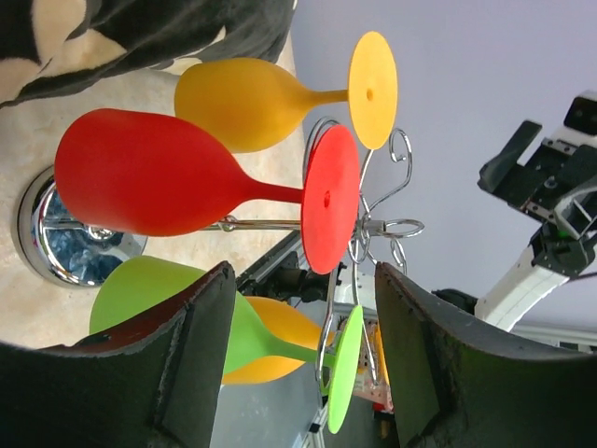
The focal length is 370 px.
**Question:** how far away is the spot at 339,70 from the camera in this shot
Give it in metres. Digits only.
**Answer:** 0.910

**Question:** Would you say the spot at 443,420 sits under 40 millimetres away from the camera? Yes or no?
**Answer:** No.

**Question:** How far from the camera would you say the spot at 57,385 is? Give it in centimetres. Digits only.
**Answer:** 4.9

